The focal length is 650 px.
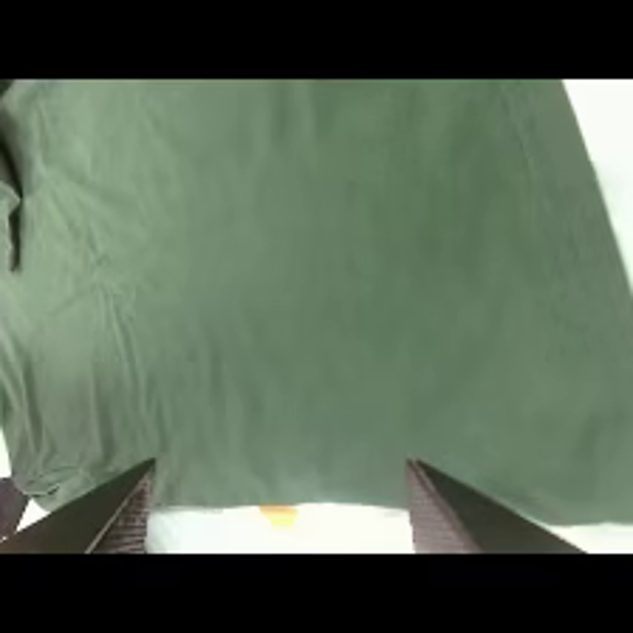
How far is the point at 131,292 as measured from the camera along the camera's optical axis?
17.36 inches

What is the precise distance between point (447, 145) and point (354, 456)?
15.5 centimetres

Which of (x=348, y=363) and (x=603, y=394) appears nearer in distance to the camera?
(x=603, y=394)

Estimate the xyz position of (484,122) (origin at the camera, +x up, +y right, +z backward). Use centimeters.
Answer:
(8.1, 7.4, -23.0)

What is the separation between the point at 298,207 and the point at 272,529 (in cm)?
20.0

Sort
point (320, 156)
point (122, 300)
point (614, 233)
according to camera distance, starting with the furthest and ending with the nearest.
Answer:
point (122, 300) → point (320, 156) → point (614, 233)

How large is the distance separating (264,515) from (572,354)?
22.7 centimetres

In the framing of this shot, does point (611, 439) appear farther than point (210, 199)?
No

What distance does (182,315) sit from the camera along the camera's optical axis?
403 millimetres

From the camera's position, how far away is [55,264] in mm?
514

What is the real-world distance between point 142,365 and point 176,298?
7.6cm

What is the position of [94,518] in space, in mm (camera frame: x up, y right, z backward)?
(-38, -41, -149)

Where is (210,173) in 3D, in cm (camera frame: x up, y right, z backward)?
(9.6, -3.5, -34.8)

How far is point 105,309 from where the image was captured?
0.473 metres

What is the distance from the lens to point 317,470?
348mm

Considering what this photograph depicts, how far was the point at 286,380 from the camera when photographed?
0.346m

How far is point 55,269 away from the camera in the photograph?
1.694ft

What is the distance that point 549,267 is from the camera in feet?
0.742

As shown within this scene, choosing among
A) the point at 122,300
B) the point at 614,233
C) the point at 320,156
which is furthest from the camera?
the point at 122,300

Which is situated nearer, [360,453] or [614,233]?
[614,233]

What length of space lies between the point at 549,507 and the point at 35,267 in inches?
17.38

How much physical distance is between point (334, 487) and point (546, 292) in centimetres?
15.9

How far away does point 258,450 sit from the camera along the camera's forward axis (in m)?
0.384
